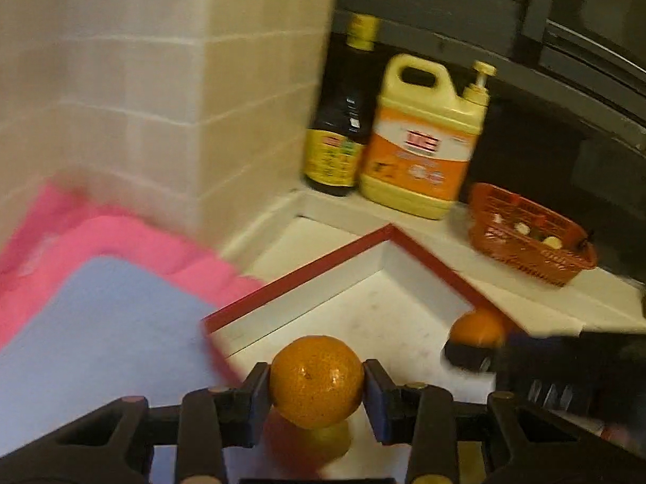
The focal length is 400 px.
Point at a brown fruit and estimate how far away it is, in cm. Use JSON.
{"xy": [315, 374], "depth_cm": 13.1}
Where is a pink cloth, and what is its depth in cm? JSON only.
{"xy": [65, 231], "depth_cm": 38.3}
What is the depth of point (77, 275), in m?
0.37
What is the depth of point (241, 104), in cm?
36.5
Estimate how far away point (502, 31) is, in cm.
42.4
